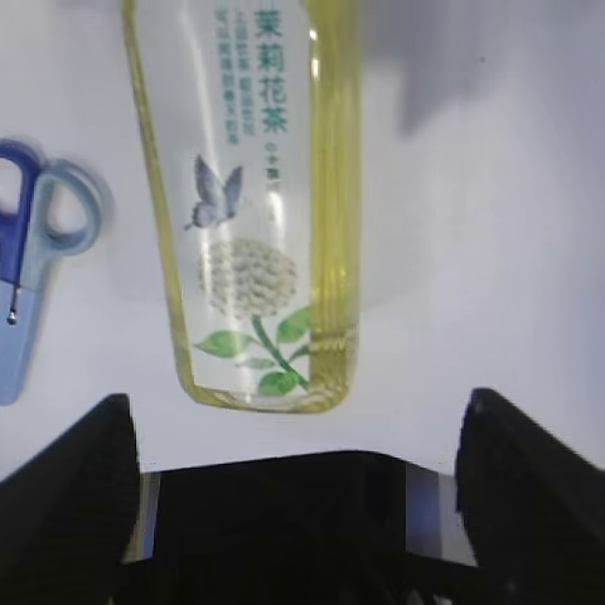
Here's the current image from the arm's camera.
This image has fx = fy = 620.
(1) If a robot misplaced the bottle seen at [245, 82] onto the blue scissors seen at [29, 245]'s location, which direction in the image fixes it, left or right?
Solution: right
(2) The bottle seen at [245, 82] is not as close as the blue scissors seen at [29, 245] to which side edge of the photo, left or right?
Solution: left
